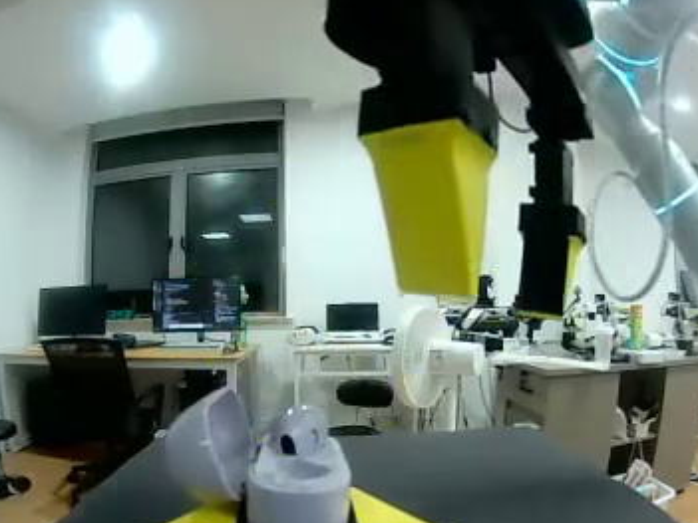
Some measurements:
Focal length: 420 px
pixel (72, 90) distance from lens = 228 cm
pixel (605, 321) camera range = 227 cm
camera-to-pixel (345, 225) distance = 303 cm
